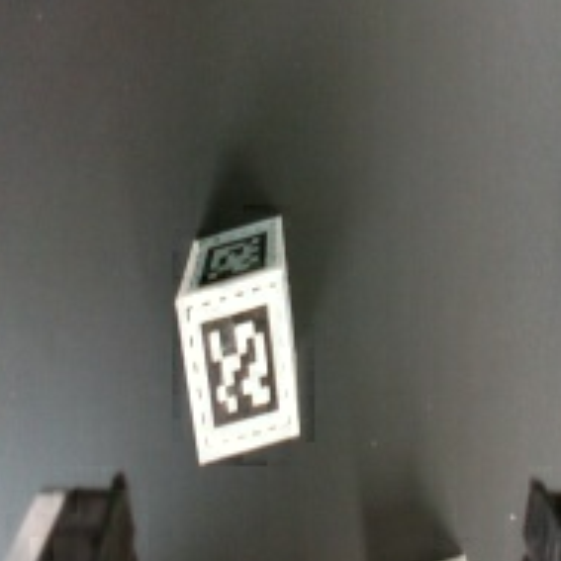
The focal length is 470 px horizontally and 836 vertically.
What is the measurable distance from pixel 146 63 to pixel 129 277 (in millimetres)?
41

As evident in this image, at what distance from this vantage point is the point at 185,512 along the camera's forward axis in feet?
0.59

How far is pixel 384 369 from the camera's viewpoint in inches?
6.68

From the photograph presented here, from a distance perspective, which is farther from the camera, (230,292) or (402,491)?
(402,491)

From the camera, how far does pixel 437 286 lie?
0.16m

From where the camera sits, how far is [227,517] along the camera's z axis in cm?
18.2

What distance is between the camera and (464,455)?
178mm

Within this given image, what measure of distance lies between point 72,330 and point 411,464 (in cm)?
12.6

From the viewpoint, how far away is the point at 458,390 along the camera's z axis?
0.17 metres

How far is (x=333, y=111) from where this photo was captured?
150 mm

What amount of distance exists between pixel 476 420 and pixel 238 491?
91mm

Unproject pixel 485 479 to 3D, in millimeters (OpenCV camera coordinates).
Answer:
(79, 43, 180)

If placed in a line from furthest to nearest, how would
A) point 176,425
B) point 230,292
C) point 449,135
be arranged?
point 176,425, point 449,135, point 230,292

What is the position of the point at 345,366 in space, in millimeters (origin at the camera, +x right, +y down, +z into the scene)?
(24, 18, 169)

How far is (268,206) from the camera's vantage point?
0.16m

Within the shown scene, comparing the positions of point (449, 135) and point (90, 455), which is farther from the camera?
point (90, 455)

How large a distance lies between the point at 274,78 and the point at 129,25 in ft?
0.15

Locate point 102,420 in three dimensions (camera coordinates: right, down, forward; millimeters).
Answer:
(-64, 28, 172)

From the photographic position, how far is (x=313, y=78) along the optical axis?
0.487 ft

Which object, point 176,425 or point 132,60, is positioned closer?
point 132,60

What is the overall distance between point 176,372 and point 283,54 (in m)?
0.07

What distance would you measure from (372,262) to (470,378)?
0.05 meters

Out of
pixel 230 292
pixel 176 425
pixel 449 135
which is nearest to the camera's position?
pixel 230 292
